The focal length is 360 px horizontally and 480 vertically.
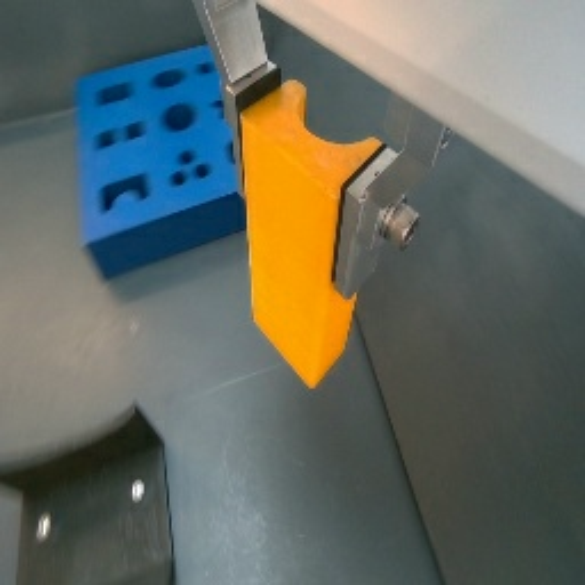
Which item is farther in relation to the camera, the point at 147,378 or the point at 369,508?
the point at 147,378

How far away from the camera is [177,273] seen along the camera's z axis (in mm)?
408

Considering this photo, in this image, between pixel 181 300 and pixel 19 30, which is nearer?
pixel 181 300

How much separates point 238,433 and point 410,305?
183mm

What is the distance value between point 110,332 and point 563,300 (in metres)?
0.402

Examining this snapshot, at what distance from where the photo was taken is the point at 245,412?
0.341 meters

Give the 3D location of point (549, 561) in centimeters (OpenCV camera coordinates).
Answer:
(17.2, 13.2, 23.1)

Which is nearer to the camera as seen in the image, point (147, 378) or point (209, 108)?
point (147, 378)

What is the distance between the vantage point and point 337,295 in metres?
0.147

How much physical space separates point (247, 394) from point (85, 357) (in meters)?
0.172

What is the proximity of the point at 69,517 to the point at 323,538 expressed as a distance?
0.699ft

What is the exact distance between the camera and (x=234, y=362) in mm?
362

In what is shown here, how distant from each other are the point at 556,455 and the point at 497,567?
7.4 cm

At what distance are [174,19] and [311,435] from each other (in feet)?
1.552

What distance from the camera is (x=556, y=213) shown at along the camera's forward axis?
0.844 feet

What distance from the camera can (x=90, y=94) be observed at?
1.523 feet

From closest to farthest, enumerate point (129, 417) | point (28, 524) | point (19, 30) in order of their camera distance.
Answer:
point (129, 417) → point (28, 524) → point (19, 30)

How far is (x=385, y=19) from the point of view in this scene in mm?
75

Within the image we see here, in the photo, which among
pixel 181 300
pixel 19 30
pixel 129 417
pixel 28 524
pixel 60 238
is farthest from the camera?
pixel 19 30

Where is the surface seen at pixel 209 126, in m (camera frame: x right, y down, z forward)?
(-0.094, -0.153, 0.437)

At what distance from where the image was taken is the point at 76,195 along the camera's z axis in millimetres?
458

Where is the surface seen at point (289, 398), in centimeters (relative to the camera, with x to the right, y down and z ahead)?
(0.3, 7.8, 34.6)

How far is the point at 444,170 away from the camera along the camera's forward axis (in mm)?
326
